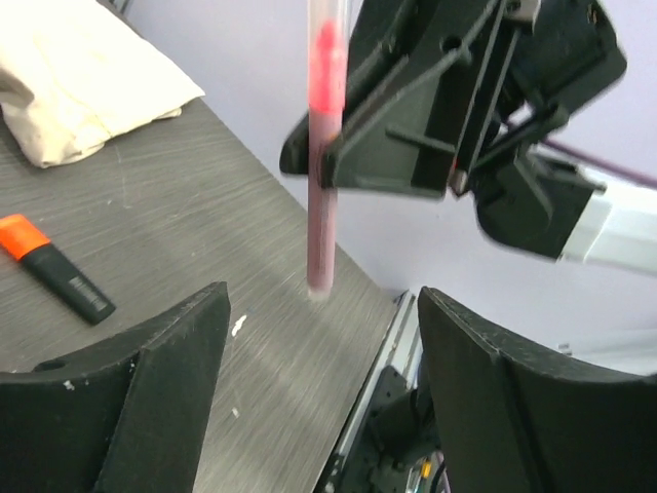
The stubby black highlighter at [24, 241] right of the gripper?
1. No
2. Yes

1

Could you estimate how far the translucent pink pen is from the camera?
1. 12.4 cm
2. 5.0 cm
3. 7.9 cm

1

Could you estimate how far the stubby black highlighter is from the camera?
1. 30.3 cm
2. 17.9 cm

1

